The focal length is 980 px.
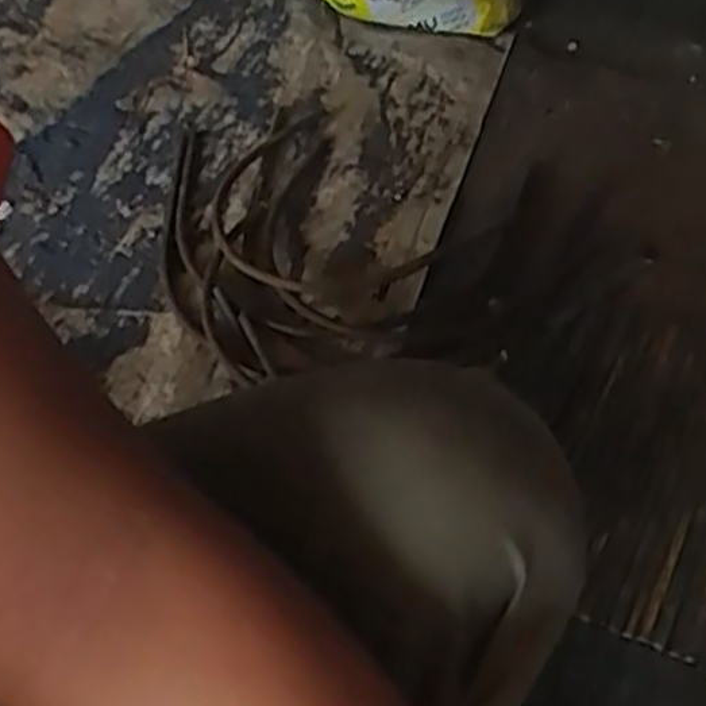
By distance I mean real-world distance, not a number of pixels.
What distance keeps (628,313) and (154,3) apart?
0.91 m

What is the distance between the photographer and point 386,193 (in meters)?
1.17

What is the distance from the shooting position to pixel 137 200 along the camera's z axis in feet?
3.86

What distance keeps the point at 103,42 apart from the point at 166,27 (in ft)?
0.31

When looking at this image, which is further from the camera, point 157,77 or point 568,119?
point 157,77

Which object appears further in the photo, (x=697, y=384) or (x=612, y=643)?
(x=697, y=384)

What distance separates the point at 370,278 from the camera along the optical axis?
3.499 feet

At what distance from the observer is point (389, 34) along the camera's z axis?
54.43 inches

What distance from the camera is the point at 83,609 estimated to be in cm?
26.0

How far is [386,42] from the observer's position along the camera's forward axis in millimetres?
1383

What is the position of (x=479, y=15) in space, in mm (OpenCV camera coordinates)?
(187, -496, 1402)

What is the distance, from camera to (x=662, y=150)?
114.3 cm

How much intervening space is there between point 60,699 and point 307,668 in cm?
6.5

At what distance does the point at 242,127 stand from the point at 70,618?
1062mm

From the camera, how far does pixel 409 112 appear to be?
1291 mm

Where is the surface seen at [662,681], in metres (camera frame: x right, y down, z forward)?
(0.239, 0.252, 0.770)

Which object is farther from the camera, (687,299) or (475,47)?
(475,47)

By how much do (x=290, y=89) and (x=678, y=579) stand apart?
84.0 centimetres

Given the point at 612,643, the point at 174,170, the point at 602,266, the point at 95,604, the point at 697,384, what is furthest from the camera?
the point at 174,170

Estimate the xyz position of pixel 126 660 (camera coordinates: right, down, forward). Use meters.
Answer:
(-0.059, 0.079, 0.262)

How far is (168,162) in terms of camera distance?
3.999ft

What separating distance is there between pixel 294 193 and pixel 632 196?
40.3 centimetres

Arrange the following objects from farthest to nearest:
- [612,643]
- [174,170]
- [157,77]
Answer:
[157,77]
[174,170]
[612,643]
